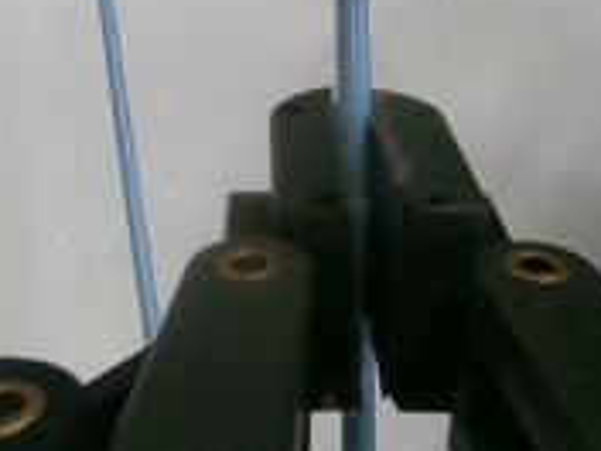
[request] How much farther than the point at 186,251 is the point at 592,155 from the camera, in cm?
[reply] about 12.3 cm
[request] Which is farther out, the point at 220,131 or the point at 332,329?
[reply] the point at 220,131
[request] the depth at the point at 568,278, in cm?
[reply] about 7.5 cm
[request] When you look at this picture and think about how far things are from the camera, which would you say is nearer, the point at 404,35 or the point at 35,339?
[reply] the point at 35,339
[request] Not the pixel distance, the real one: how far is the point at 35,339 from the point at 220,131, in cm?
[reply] about 12.0 cm
